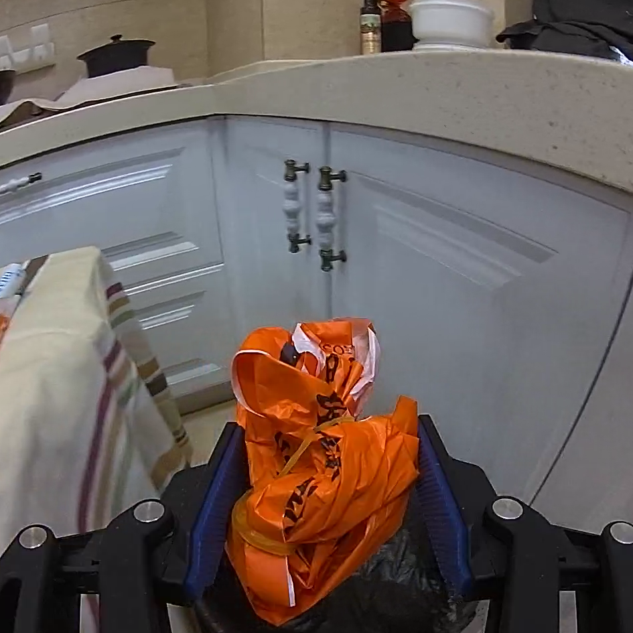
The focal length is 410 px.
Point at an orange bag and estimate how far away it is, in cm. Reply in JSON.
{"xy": [326, 498], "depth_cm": 8.3}
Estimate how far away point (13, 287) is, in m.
0.30
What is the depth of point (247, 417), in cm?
9.9
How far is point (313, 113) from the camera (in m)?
0.37
